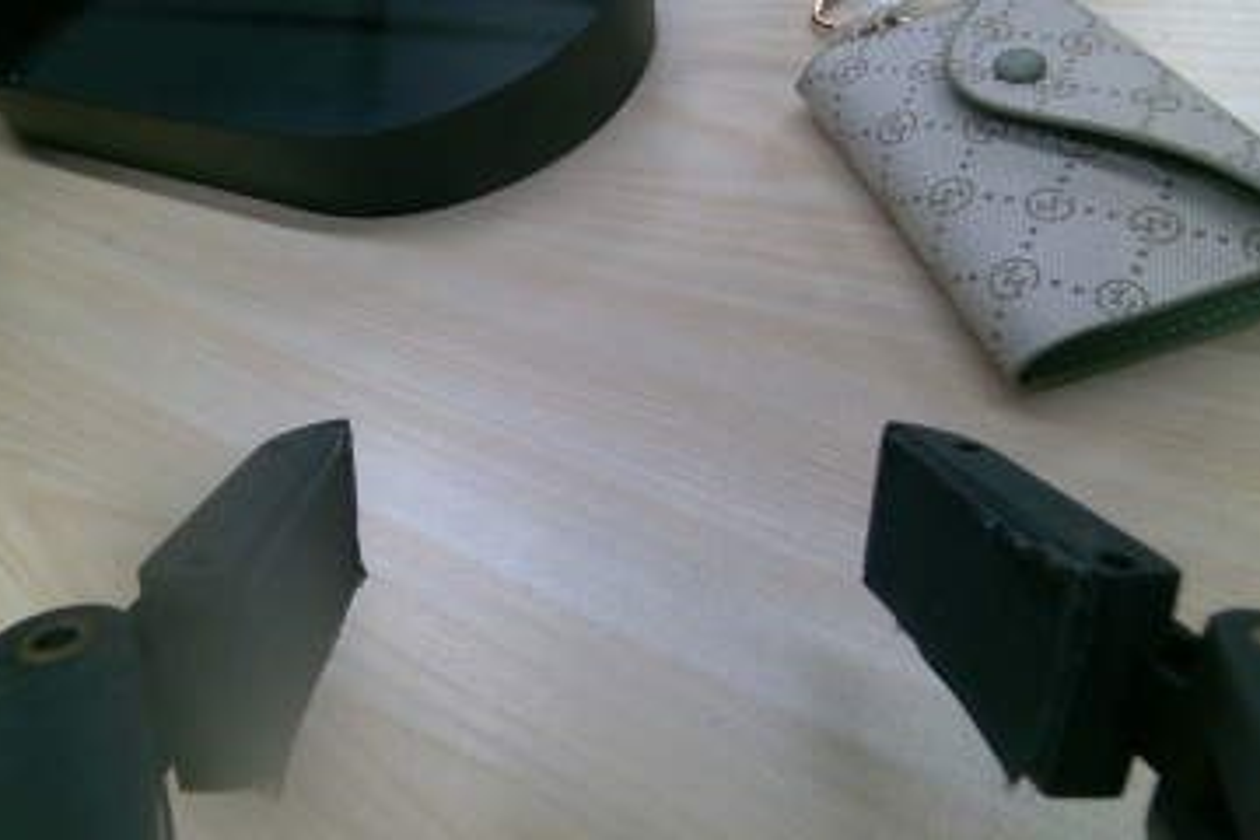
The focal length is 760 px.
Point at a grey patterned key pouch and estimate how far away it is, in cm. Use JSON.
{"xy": [1083, 194], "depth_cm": 15.0}
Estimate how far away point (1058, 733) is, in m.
0.068
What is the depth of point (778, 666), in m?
0.136
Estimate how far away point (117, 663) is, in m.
0.060
